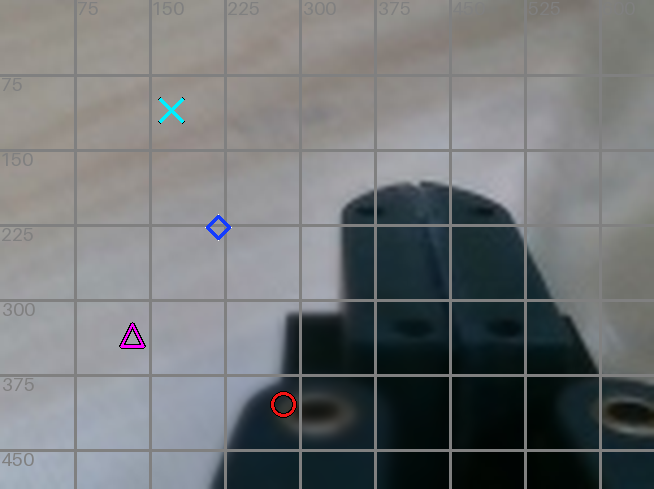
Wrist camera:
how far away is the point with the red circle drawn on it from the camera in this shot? 0.074m
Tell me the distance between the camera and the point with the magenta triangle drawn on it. 0.143m
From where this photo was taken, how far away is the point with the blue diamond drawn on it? 0.156m
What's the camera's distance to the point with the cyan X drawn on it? 0.172m
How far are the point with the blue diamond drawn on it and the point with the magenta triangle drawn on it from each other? 0.024m
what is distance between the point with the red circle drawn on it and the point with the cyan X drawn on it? 0.108m
